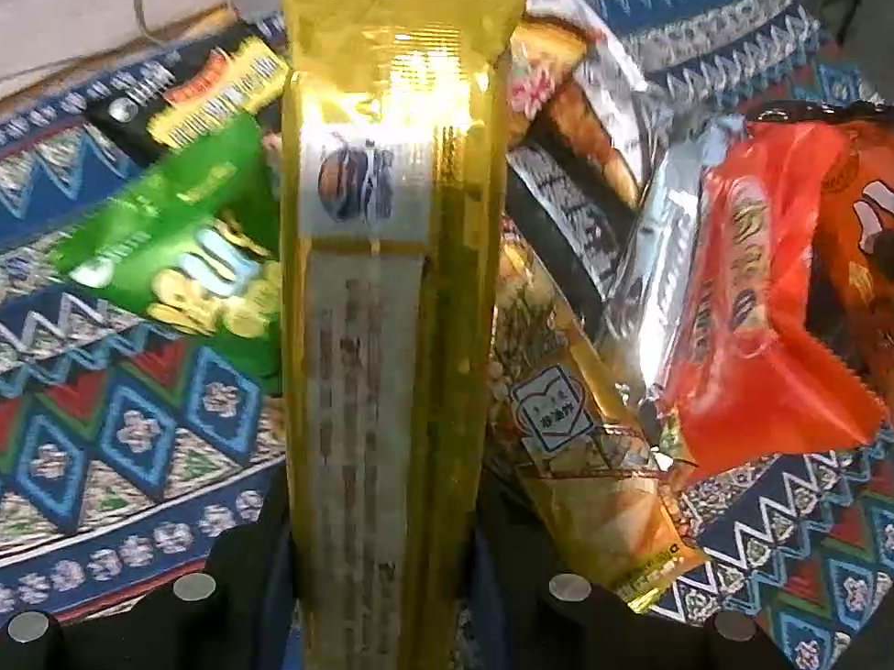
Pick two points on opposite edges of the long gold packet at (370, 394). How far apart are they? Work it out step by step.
Physical size: about 3.2 cm
Edge pixels: (285, 394), (487, 394)
Apparent size = 487 - 285 = 202 px
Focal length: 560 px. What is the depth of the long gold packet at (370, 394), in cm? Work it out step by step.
Depth = focal length * physical size / apparent size = 560 * 3.2 / 202 = 8.9 cm
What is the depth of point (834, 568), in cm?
15.9
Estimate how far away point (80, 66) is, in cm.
72.8
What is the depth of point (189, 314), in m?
0.155
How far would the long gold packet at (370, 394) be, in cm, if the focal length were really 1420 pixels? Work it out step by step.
Depth = focal length * physical size / apparent size = 1420 * 3.2 / 202 = 22.5 cm
